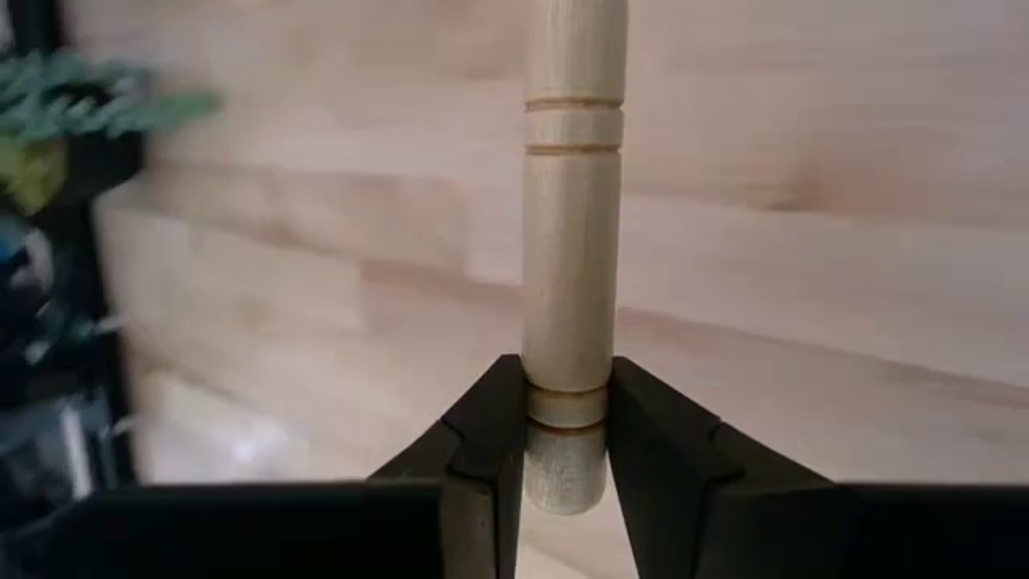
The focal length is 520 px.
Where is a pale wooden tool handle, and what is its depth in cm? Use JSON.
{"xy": [576, 26], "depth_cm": 8.2}
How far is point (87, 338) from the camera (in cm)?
49.3
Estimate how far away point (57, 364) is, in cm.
48.9
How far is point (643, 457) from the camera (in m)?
0.077
